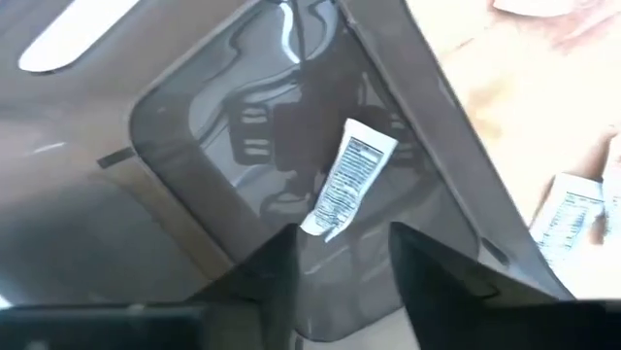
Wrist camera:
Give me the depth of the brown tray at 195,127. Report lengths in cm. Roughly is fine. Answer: About 15 cm from the camera.
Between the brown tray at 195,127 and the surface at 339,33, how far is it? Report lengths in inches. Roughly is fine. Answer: ~3 in
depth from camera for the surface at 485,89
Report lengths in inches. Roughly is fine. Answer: Estimated at 6 in.
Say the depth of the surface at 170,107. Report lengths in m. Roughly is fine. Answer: I'd estimate 0.15 m.
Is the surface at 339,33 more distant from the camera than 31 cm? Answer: Nope
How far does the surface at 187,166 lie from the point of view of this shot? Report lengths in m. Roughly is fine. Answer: That's 0.16 m.
